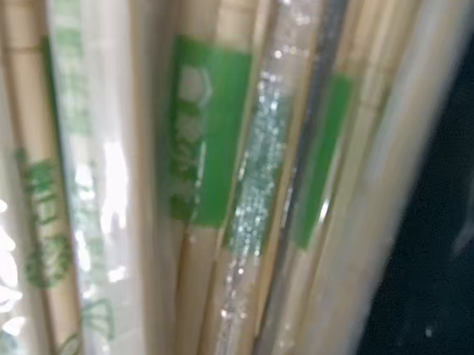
Input: What's the green label near (x=210, y=69)'s width? Answer in a sentence.
Output: It measures about 0.4 inches.
Input: What's the span of the green label near (x=210, y=69) along its longest direction? Answer in a sentence.
Output: I'd put the green label near (x=210, y=69) at 1.0 inches.
